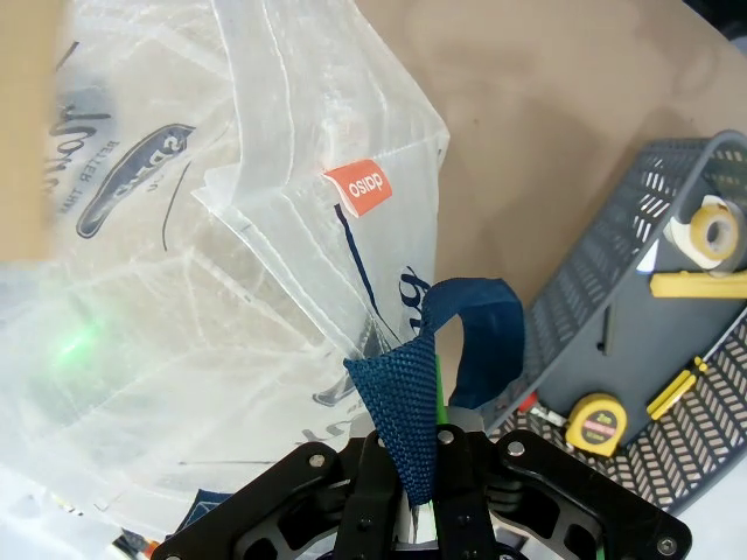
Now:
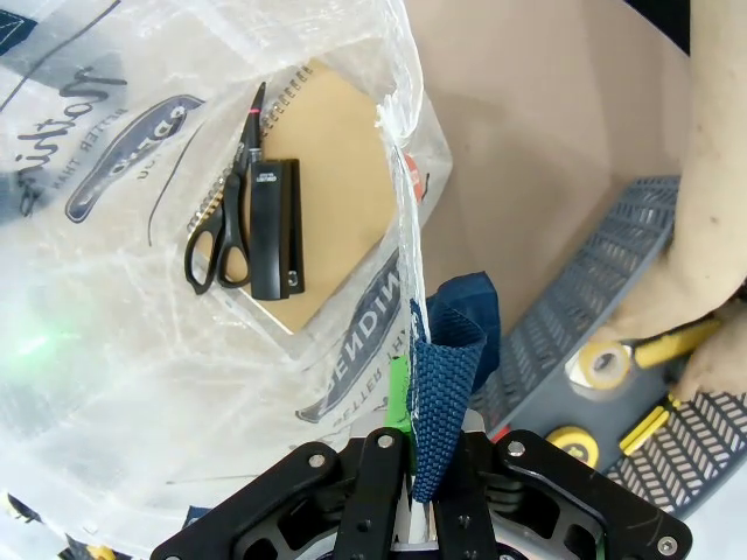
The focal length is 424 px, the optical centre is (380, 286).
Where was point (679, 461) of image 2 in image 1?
[707, 427]
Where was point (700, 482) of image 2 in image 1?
[727, 449]
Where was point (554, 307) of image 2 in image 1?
[573, 277]
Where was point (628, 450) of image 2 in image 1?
[656, 415]
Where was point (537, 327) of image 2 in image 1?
[556, 297]
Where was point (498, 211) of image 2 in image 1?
[512, 184]
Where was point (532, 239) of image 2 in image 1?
[548, 209]
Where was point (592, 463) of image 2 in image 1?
[621, 429]
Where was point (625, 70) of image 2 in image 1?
[631, 31]
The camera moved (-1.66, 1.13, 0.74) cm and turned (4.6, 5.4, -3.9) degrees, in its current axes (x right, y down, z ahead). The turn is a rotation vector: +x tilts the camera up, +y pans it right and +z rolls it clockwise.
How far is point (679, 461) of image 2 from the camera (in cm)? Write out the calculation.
Match in image 1: (707, 427)
Lens distortion: too large to triangulate
Depth: about 32.6 cm
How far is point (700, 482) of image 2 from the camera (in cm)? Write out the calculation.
Match in image 1: (727, 449)
Lens distortion: too large to triangulate
Depth: about 28.4 cm
